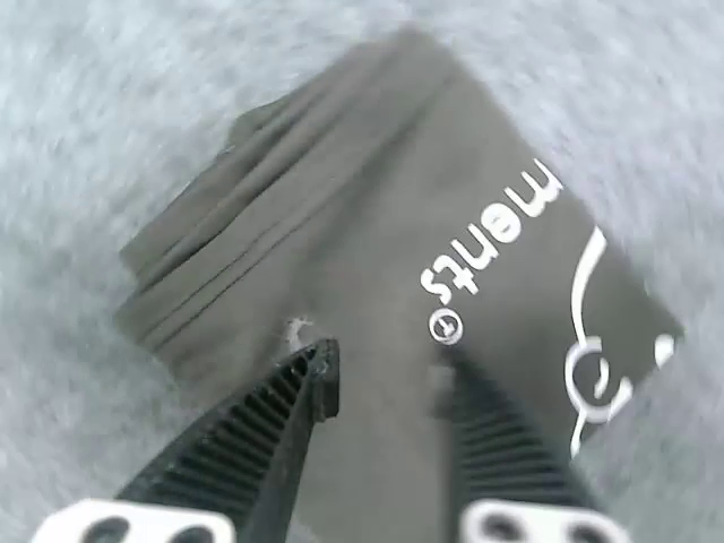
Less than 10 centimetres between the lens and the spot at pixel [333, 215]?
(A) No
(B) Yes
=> (A)
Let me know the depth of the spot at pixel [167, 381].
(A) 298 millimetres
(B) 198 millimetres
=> (B)
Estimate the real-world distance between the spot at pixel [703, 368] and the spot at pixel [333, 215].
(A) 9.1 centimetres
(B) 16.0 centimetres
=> (B)
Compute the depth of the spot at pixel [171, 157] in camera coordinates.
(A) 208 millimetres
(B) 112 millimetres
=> (A)
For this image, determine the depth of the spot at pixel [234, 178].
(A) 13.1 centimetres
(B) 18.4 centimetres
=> (B)
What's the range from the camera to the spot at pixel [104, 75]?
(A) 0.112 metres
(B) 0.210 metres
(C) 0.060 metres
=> (B)
